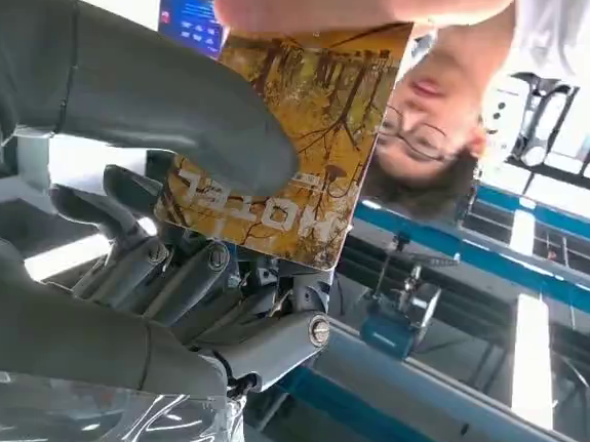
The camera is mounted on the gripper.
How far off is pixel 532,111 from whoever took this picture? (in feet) Around 6.0 ft.
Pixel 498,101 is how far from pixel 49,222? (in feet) Around 9.5 ft.
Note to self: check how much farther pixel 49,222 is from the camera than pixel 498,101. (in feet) Around 4.5 ft.
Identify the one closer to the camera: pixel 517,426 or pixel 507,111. Pixel 507,111.
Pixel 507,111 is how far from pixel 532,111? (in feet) Around 0.5 ft.
